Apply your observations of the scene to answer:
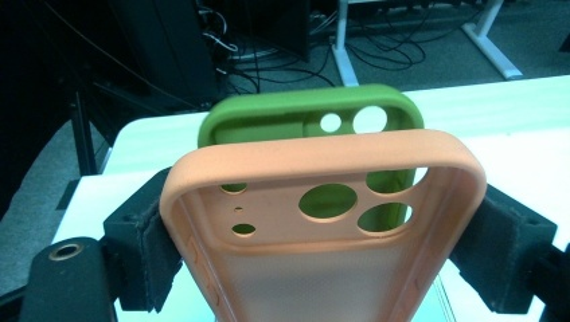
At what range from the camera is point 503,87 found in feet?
1.122

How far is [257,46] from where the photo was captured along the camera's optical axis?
4.984ft

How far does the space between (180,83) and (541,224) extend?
1308 mm

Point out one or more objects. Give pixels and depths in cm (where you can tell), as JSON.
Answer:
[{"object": "orange phone case", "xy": [323, 161], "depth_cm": 6.4}, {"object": "green phone case", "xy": [269, 121]}]

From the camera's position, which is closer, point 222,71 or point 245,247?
point 245,247

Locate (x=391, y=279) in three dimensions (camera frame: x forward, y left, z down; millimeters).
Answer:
(107, -39, 44)

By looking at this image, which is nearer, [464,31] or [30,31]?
[30,31]

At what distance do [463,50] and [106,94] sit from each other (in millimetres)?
1669

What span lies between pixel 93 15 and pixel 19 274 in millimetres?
914

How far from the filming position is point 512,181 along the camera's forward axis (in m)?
0.239

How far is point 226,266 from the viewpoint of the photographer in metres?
0.096

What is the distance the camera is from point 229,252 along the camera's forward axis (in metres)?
0.092

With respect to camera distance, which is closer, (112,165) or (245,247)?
(245,247)

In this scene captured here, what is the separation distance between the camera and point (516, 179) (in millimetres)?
241

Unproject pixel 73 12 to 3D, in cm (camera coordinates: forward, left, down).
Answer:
(92.9, 68.0, -47.8)

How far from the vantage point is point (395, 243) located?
9.1 cm

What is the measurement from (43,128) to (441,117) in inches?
49.47

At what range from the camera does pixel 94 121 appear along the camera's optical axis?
1.062 meters
